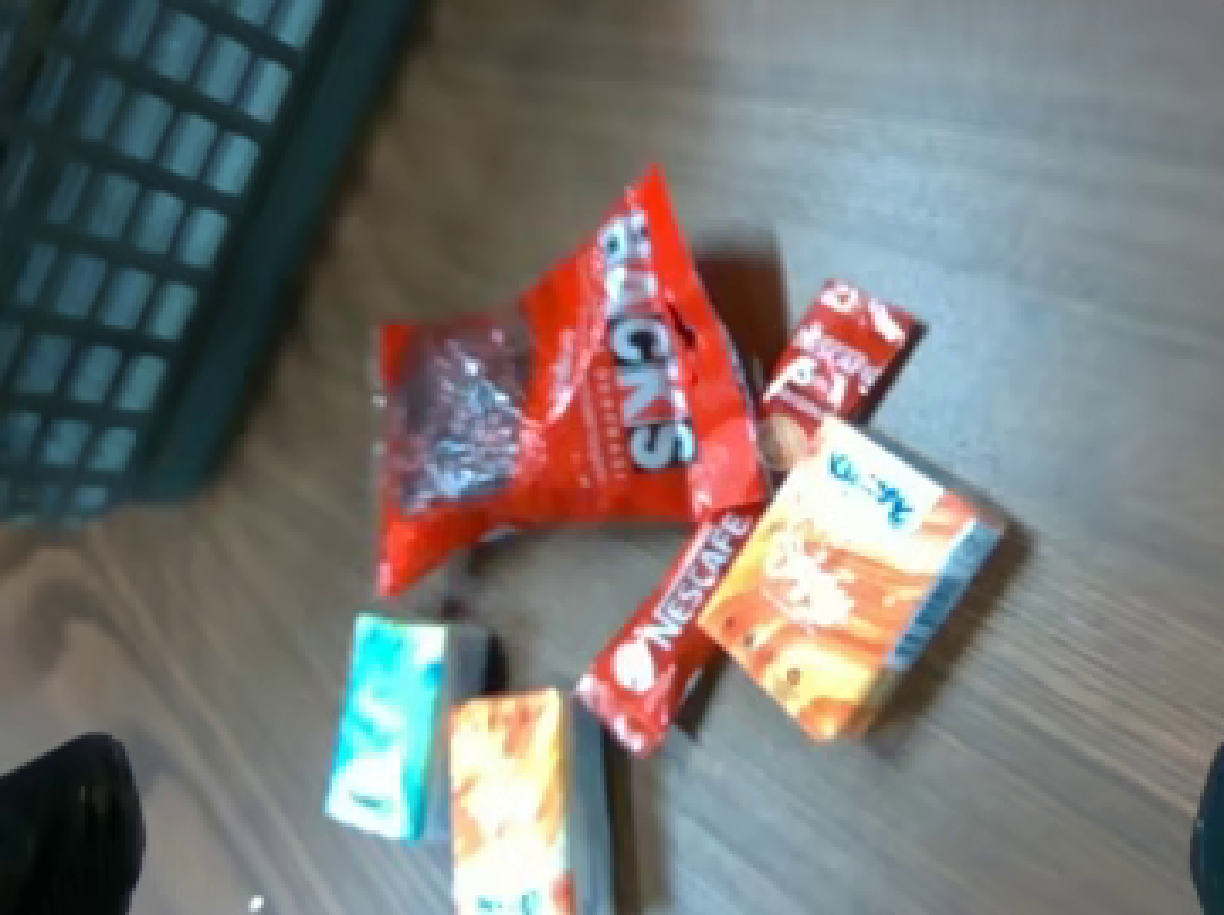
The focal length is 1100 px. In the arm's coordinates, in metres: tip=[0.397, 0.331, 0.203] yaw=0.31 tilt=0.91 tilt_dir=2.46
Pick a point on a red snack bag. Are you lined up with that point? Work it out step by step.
Red snack bag: pixel (567, 415)
Where the gripper would land if lowered vertically: (1178, 751)
Error right in the image ~ -0.163 m
Error up in the image ~ 0.101 m
Image right, in the arm's axes = (cos(yaw), sin(yaw)) = (cos(0.31), sin(0.31)) = (0.952, 0.305)
Image up, in the arm's axes = (-sin(yaw), cos(yaw)) = (-0.305, 0.952)
Move = error right * image right + error up * image up = -0.163 * (0.952, 0.305) + 0.101 * (-0.305, 0.952) = (-0.186, 0.046) m
New position = tip + move = (0.397, 0.331) + (-0.186, 0.046) = (0.211, 0.377) m
Distance to move = sqrt((-0.186)**2 + 0.046**2) = 0.192 m
Lined up (within 0.02 m)? 0.192 >= 0.02, so no
